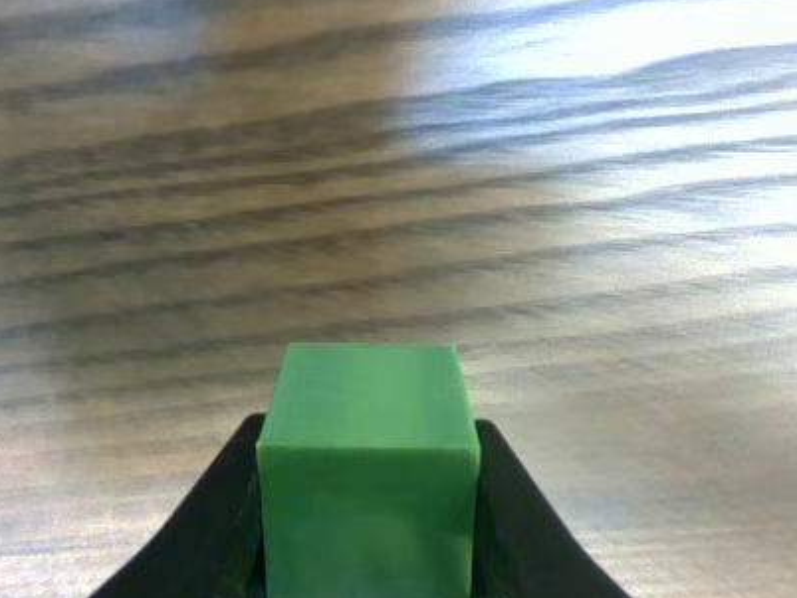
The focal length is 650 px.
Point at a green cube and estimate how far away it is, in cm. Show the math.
Pixel: (371, 440)
Opposite edges: (260, 475), (476, 475)
Size in the image = 476 - 260 = 216 px
Actual size: about 2.5 cm
Depth = focal length * actual size / size in the image = 650 * 2.5 / 216 = 7.5 cm
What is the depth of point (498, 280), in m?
0.13
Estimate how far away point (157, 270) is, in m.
0.12
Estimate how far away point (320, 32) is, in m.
0.11
